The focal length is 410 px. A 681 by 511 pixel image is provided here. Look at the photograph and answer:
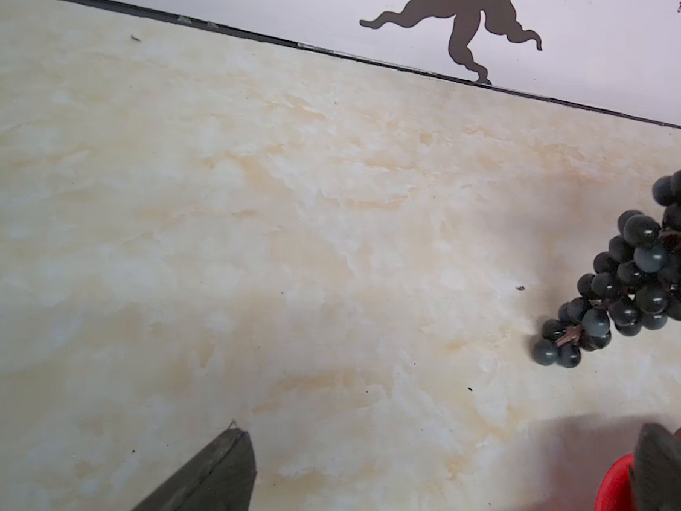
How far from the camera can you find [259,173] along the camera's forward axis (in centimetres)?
35.6

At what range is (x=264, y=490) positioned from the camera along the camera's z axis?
23.4 centimetres

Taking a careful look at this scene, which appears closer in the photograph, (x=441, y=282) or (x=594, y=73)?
(x=441, y=282)

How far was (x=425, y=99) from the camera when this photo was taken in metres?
0.454

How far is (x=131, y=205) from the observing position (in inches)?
12.69

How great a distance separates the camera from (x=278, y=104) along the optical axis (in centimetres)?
40.8

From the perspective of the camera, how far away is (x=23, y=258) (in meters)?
0.292

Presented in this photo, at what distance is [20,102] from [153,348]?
0.734 feet

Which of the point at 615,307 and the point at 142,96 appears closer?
the point at 615,307

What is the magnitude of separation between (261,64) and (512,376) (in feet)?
1.224

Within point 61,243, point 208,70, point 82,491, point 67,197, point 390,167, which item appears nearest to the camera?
point 82,491

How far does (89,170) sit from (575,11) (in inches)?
21.88

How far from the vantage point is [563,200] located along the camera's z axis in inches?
15.51

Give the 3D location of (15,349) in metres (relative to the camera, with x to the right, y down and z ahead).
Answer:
(-0.163, 0.044, 0.263)

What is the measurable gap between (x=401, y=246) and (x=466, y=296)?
6.6 centimetres

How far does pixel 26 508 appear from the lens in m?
0.226

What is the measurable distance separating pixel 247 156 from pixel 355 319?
165 mm

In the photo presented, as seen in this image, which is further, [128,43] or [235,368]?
[128,43]

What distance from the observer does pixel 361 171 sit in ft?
1.227

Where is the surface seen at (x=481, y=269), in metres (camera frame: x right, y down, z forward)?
(0.120, 0.011, 0.327)

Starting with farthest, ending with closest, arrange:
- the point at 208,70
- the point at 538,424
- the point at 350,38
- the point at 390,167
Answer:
the point at 350,38
the point at 208,70
the point at 390,167
the point at 538,424

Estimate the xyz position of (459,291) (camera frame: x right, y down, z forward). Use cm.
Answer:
(9.6, 2.7, 31.4)

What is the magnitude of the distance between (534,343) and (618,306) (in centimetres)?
7.8
